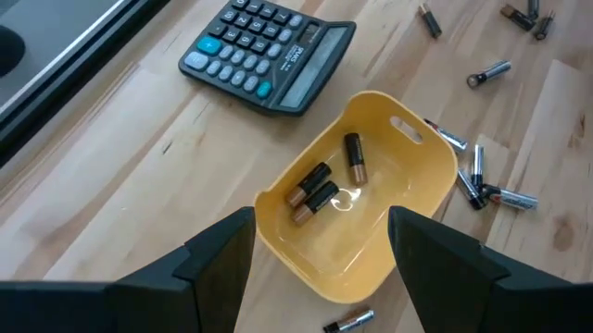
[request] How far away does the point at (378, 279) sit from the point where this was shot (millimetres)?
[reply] Around 206mm
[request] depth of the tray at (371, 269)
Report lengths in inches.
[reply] Around 9.2in
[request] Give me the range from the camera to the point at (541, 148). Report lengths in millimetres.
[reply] Around 313mm
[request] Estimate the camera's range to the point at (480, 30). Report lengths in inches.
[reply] Around 14.1in
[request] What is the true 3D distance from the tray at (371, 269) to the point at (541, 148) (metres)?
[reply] Around 0.238m
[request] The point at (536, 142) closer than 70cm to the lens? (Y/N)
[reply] Y
